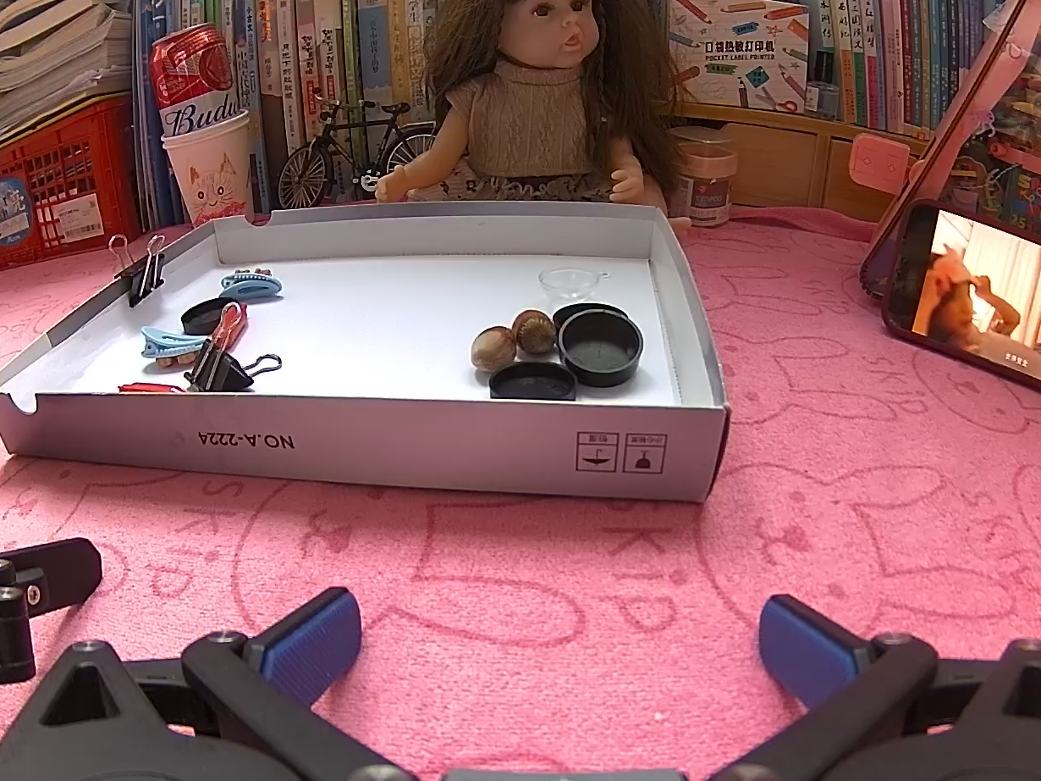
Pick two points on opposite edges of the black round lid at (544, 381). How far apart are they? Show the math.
True span: about 3.3 cm
Opposite edges: (490, 381), (575, 381)
Apparent span = 575 - 490 = 85 px
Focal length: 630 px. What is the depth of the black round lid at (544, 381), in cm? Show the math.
Depth = focal length * true span / apparent span = 630 * 3.3 / 85 = 24.5 cm
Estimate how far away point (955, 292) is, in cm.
28.8
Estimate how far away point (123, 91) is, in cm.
41.3
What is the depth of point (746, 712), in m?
0.138
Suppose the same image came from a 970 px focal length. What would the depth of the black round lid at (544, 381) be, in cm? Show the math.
Depth = focal length * true span / apparent span = 970 * 3.3 / 85 = 37.7 cm
